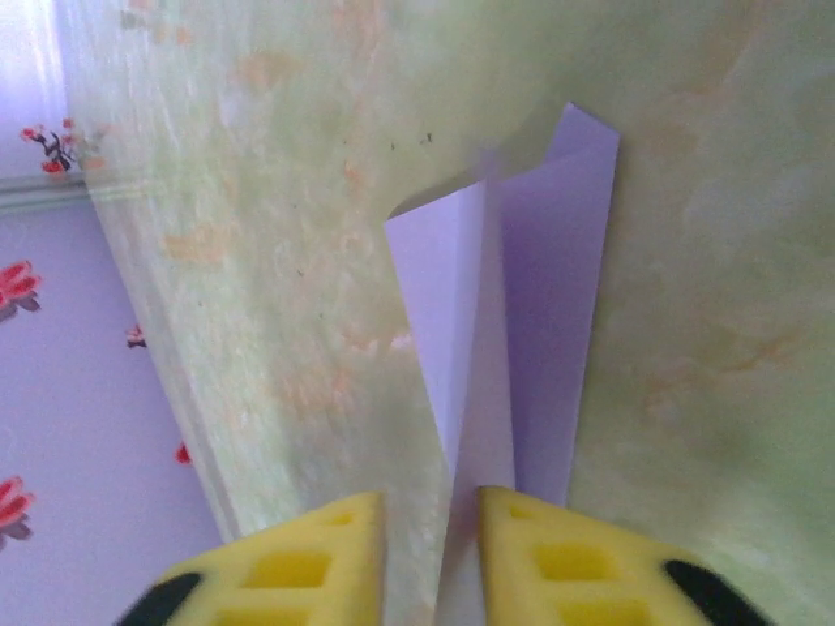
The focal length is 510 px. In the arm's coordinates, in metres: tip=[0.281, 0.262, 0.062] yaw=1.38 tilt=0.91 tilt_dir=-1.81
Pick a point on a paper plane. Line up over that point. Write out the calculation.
Paper plane: at (522, 326)
Spot straight below the gripper: (595, 412)
Error right in the image ≈ -0.017 m
Error up in the image ≈ 0.019 m
Image right, in the arm's axes = (cos(yaw), sin(yaw)) = (cos(1.38), sin(1.38)) = (0.190, 0.982)
Image up, in the arm's axes = (-sin(yaw), cos(yaw)) = (-0.982, 0.190)
Move = error right × image right + error up × image up = -0.017 × (0.190, 0.982) + 0.019 × (-0.982, 0.190) = (-0.022, -0.013) m
Goal = tip + move = (0.281, 0.262) + (-0.022, -0.013) = (0.259, 0.249) m
Length of the move = √((-0.022)² + (-0.013)²) = 0.026 m
Lined up before the move (within 0.02 m)? 0.026 ≥ 0.02, so no
